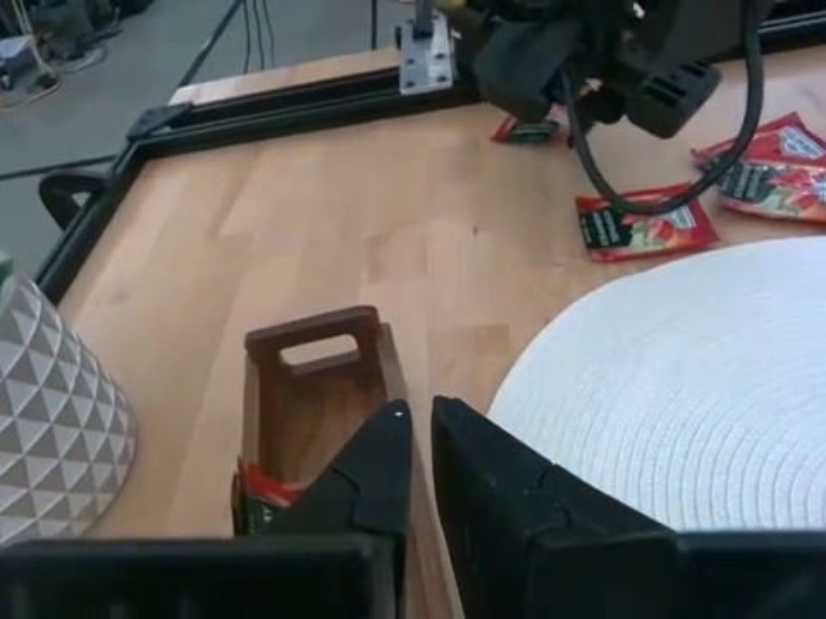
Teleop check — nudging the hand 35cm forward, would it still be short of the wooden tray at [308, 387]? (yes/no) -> No.
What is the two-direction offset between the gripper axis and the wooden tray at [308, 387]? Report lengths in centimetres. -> 4.1cm left, 9.1cm down.
